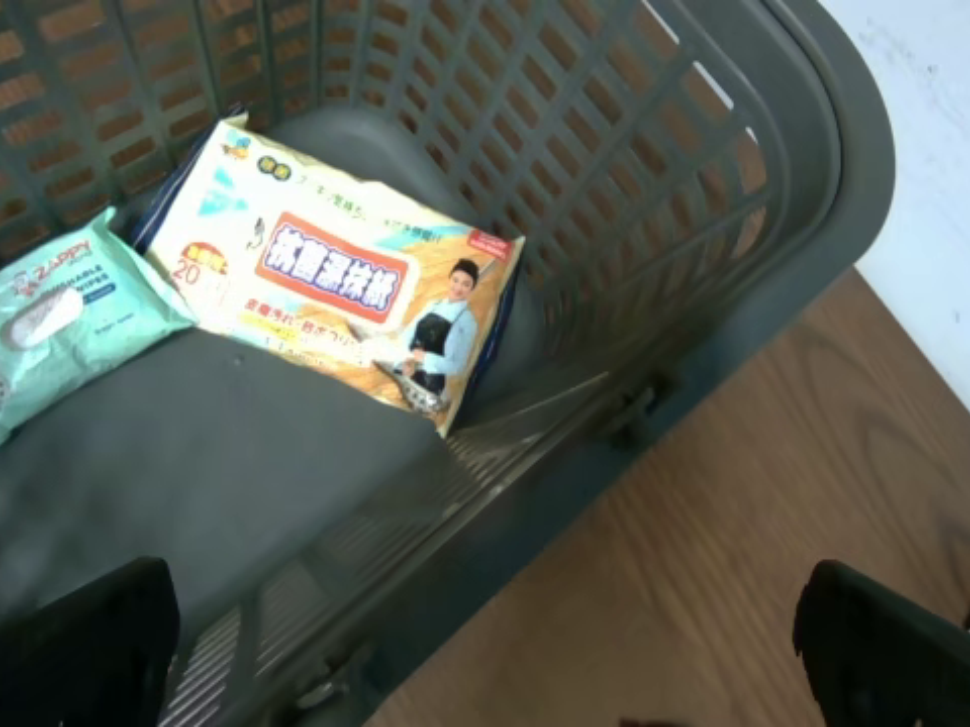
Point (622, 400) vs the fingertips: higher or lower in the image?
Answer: Point (622, 400) is higher in the image.
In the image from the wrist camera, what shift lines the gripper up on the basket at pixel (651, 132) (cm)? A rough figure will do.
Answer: That's 8 cm to the right and 4 cm up.
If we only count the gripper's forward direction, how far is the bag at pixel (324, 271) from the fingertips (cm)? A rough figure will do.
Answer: Still 31 cm.
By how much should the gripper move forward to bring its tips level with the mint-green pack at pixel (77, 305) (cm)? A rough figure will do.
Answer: Roughly 25 cm.
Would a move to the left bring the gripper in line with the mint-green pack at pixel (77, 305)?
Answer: yes
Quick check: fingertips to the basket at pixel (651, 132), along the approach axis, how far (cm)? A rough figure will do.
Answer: 25 cm more.
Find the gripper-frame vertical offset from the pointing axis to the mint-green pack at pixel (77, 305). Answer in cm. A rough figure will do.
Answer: The TCP, moving up or down in the gripper's own frame to center on the mint-green pack at pixel (77, 305), needs to go 5 cm down.
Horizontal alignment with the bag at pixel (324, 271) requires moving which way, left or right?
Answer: Left.
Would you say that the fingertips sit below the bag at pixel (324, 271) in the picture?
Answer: Yes.
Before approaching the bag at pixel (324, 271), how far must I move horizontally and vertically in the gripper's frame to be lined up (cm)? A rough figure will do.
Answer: The alignment correction needed for the bag at pixel (324, 271) in the tool frame is 10 cm to the left and 5 cm down.
